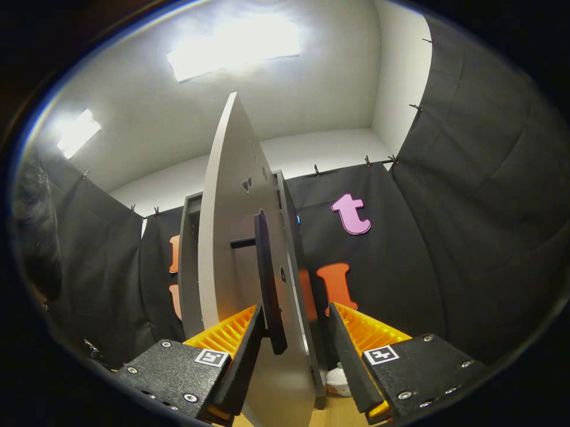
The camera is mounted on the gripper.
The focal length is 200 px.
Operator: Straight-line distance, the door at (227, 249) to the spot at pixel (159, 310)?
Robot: 35.2 inches
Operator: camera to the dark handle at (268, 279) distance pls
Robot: 6.0 inches
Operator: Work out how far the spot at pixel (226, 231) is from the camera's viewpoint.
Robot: 7.0 inches
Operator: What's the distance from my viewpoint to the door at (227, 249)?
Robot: 6.6 inches
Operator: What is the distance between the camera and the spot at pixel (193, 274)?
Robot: 16.3 inches
